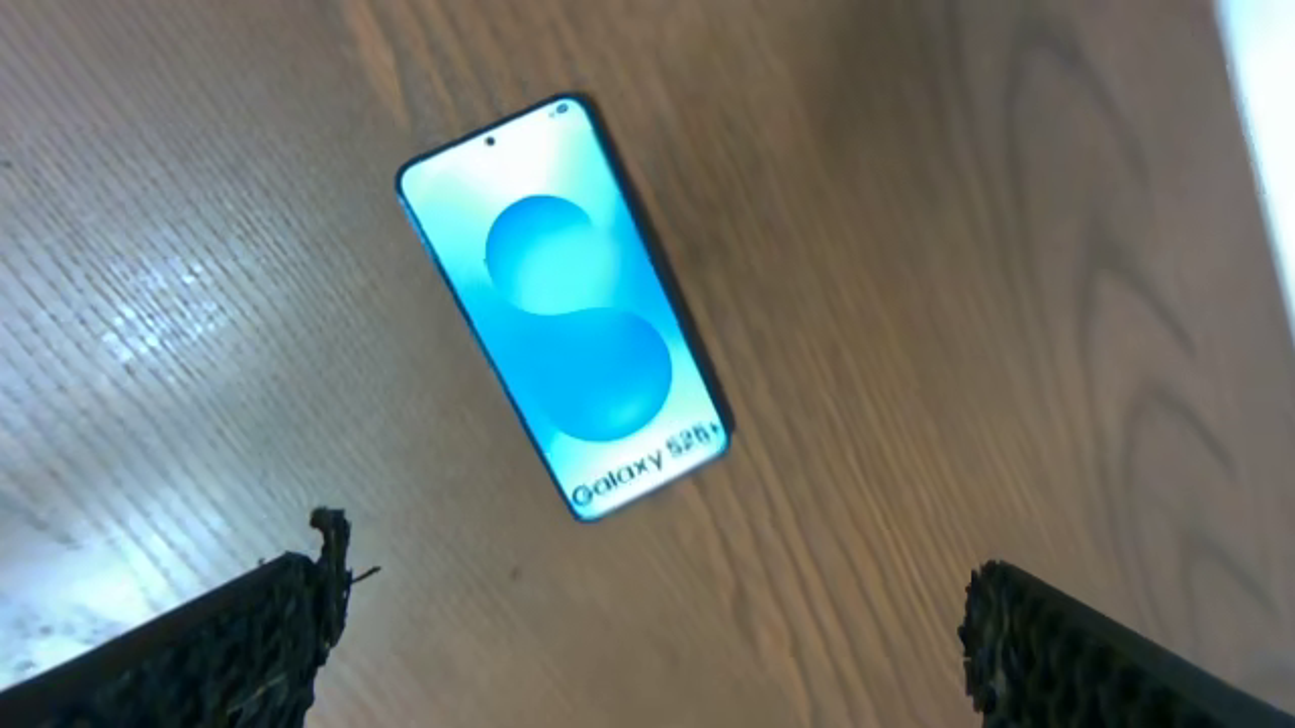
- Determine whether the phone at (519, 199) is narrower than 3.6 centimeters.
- no
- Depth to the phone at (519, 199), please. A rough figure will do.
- 0.24 meters
